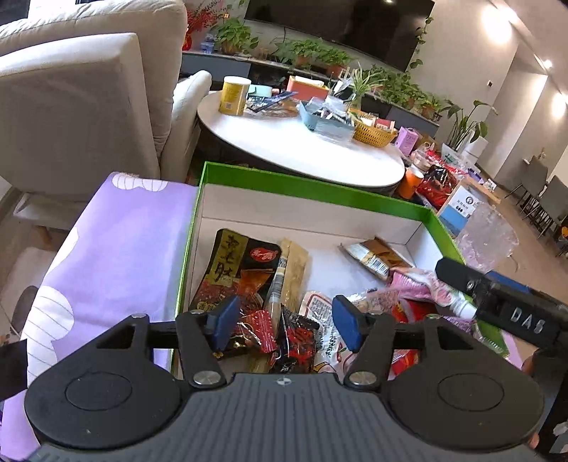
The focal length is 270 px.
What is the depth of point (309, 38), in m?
1.768
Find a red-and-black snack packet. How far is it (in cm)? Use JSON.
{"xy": [294, 355], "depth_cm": 16.4}
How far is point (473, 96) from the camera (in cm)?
212.8
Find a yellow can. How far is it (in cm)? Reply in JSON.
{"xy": [235, 87], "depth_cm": 69.1}
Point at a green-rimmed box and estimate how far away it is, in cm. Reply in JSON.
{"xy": [265, 206], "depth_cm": 26.9}
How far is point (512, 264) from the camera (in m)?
1.684
